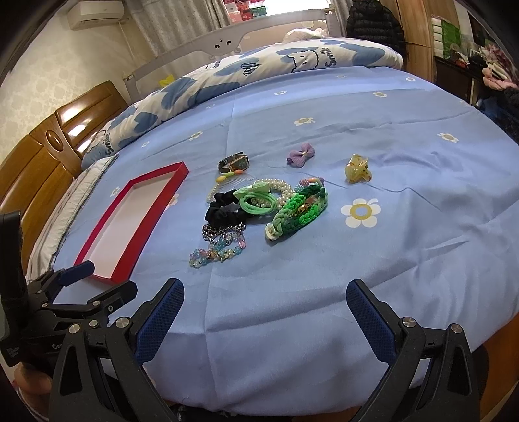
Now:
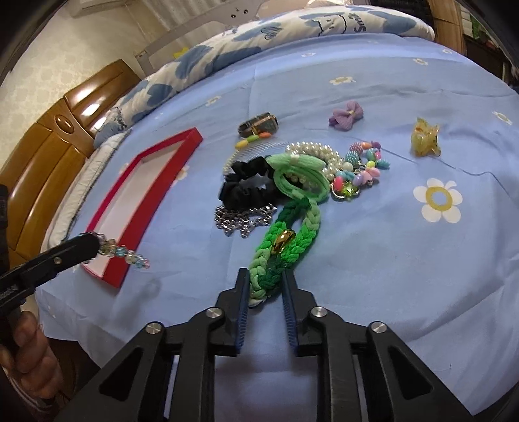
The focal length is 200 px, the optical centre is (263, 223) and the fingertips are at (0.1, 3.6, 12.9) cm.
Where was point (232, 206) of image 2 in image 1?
[215, 224]
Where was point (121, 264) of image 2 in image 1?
[126, 269]
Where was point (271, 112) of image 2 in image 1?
[244, 152]
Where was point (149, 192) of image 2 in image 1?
[147, 214]
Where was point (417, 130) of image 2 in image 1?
[350, 164]
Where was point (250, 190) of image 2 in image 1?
[228, 213]
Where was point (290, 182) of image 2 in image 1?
[251, 204]
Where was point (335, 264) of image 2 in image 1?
[282, 257]
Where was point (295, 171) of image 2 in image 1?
[255, 195]
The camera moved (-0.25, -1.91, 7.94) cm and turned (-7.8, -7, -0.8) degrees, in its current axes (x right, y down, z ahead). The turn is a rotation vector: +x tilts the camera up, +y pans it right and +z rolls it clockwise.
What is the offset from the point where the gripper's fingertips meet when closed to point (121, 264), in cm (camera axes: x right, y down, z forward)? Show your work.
Same point in image 1: (126, 269)
Lens distortion: significant, but it mostly cancels in the depth
Corrected for the turn = (126, 269) rotated by (7.8, 7, 0.8) degrees = (161, 237)
Shift in x = 161 - 121 = 40 px
Pixels from centre = 161 - 263 = -102 px
Depth = (focal length * move right - pixels from centre * move ahead) / shift = (200 * (-0.25) - (-102) * 7.94) / 40 = (-50 - (-809.88)) / 40 = 759.88 / 40 = 19.0 cm
Right of the camera ≈ -16.9 cm
Down from the camera ≈ 4.9 cm
From the fingertips = (right, down, depth) - fingertips = (-16.9, 4.9, 19.0) - (0.1, 3.6, 12.9) = (-17.0, 1.3, 6.1) cm
Between the fingers? no
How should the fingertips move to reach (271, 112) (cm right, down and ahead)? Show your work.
Same point in image 1: (244, 152)
Lens distortion: too large to triangulate
Estimated depth ≈ 28.8 cm
Right of the camera ≈ 1.3 cm
Down from the camera ≈ -17.8 cm
From the fingertips = (right, down, depth) - fingertips = (1.3, -17.8, 28.8) - (0.1, 3.6, 12.9) = (1.2, -21.4, 15.9) cm
Between the fingers? no
